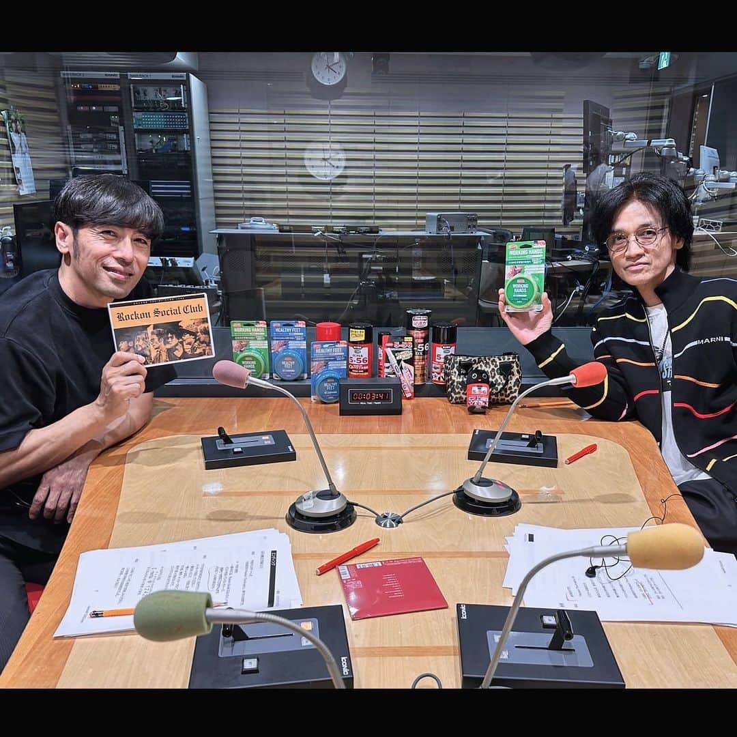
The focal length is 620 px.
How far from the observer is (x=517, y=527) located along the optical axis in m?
1.35

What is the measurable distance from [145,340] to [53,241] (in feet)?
5.42

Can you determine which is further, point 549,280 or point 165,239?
point 165,239

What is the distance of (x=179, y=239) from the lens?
4.45 m

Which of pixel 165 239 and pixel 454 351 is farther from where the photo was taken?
pixel 165 239

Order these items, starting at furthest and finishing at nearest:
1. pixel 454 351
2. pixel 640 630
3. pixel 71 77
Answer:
pixel 71 77 → pixel 454 351 → pixel 640 630

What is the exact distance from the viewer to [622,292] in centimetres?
241

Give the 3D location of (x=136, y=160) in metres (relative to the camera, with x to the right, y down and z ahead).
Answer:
(-1.61, -1.45, 4.29)

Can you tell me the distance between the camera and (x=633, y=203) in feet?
6.38

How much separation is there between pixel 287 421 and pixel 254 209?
3959mm

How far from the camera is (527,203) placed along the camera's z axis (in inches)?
223

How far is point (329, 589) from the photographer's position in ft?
3.77

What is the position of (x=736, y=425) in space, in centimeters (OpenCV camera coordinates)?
(110, 17, 185)

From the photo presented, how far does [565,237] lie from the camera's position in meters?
4.58

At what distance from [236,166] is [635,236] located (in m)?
4.17

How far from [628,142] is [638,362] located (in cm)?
320

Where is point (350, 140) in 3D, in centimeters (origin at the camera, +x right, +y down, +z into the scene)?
(-16, -198, 539)

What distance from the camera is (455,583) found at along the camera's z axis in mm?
1171

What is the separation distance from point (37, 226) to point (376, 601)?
2674mm

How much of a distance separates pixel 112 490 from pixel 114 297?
0.58 meters

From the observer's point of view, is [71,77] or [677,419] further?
[71,77]

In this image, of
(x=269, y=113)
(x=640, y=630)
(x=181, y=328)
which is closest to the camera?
(x=640, y=630)

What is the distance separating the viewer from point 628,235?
1.94 metres
